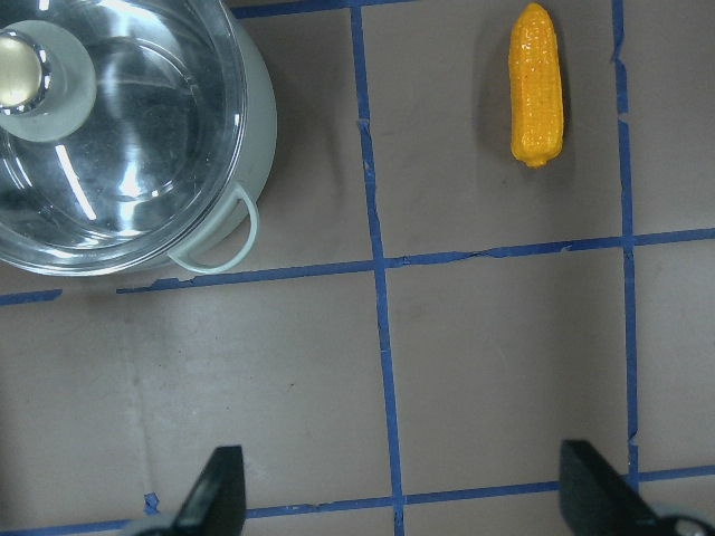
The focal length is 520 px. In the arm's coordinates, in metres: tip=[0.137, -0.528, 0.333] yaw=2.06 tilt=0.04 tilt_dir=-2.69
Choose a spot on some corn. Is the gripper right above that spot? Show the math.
Corn: at (534, 73)
Where the gripper would land: (373, 310)
Error right in the picture ≈ 0.139 m
Error up in the picture ≈ 0.205 m
Picture right, in the arm's axes = (cos(yaw), sin(yaw)) = (cos(2.06), sin(2.06)) = (-0.470, 0.883)
Picture up, in the arm's axes = (-sin(yaw), cos(yaw)) = (-0.883, -0.470)
Move = error right × picture right + error up × picture up = 0.139 × (-0.470, 0.883) + 0.205 × (-0.883, -0.470) = (-0.246, 0.026) m
New position = tip + move = (0.137, -0.528) + (-0.246, 0.026) = (-0.109, -0.502) m
Length of the move = √((-0.246)² + 0.026²) = 0.247 m
Lined up (within 0.02 m)? 0.247 ≥ 0.02, so no
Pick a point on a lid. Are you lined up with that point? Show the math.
Lid: at (123, 94)
Where the gripper would land: (373, 310)
Error right in the picture ≈ -0.187 m
Error up in the picture ≈ 0.180 m
Picture right, in the arm's axes = (cos(yaw), sin(yaw)) = (cos(2.06), sin(2.06)) = (-0.470, 0.883)
Picture up, in the arm's axes = (-sin(yaw), cos(yaw)) = (-0.883, -0.470)
Move = error right × picture right + error up × picture up = -0.187 × (-0.470, 0.883) + 0.180 × (-0.883, -0.470) = (-0.071, -0.250) m
New position = tip + move = (0.137, -0.528) + (-0.071, -0.250) = (0.066, -0.778) m
Length of the move = √((-0.071)² + (-0.250)²) = 0.260 m
Lined up (within 0.02 m)? 0.260 ≥ 0.02, so no
